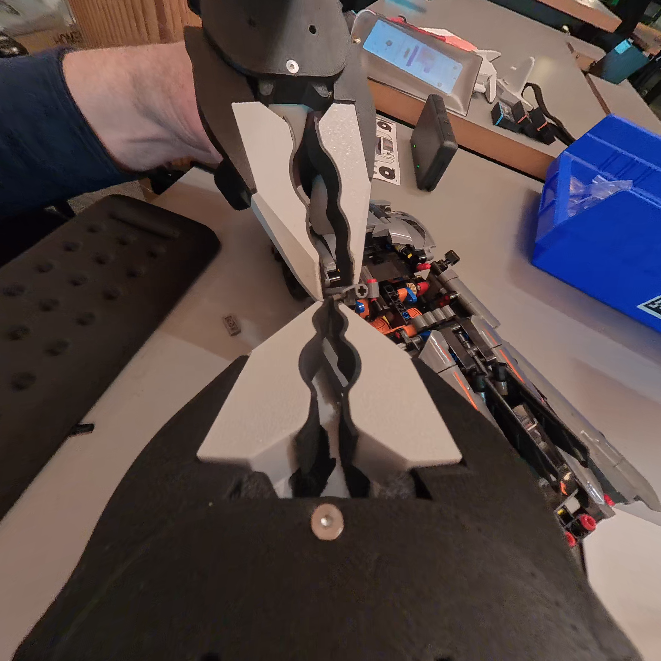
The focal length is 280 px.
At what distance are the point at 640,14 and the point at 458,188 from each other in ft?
14.054

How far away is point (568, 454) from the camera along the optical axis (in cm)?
14.1

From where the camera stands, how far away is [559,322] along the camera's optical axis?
0.956ft

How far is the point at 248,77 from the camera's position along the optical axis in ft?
0.437

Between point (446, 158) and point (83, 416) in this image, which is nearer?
point (83, 416)

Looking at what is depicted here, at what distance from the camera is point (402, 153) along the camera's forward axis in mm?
396

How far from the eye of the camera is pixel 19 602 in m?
0.124

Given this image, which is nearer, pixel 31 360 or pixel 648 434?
pixel 31 360

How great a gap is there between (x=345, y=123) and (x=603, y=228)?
27.8 cm

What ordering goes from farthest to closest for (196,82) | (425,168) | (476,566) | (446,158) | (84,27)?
(84,27) > (425,168) > (446,158) > (196,82) > (476,566)

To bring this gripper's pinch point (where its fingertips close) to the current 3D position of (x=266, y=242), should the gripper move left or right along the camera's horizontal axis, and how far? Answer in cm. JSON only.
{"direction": "left", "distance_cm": 6.0}

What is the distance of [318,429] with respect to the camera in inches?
7.23

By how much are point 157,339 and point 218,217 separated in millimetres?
133

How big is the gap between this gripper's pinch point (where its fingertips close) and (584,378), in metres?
0.268

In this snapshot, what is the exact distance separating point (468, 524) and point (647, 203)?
337mm

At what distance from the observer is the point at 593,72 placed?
2.936 feet

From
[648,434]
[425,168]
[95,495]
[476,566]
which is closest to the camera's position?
[476,566]

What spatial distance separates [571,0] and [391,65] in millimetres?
1292

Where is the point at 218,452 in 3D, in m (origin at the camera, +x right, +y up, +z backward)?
(-0.026, -0.029, -0.065)

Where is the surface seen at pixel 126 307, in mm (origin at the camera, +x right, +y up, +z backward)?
(-134, 15, -182)

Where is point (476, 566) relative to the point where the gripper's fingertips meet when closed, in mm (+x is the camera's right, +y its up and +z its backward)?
(23, -53, 108)

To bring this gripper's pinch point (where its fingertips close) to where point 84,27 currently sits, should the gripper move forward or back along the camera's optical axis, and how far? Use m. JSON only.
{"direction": "forward", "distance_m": 0.246}

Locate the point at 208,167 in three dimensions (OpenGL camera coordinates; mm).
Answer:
(-127, 170, -290)

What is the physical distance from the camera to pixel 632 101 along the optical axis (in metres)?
0.722

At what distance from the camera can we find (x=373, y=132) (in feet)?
0.515

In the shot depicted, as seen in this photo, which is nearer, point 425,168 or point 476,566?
point 476,566

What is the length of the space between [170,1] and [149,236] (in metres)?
0.368
